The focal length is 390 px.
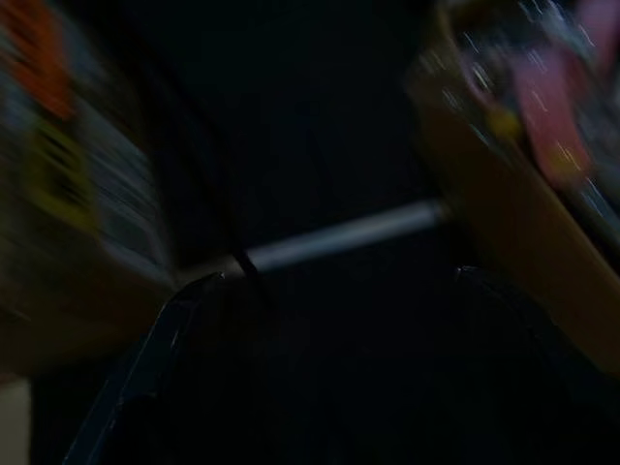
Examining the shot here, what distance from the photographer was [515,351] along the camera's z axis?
7.7 cm

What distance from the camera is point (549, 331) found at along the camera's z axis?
7.8cm

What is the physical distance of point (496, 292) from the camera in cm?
9.4

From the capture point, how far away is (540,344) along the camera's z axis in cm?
7.7
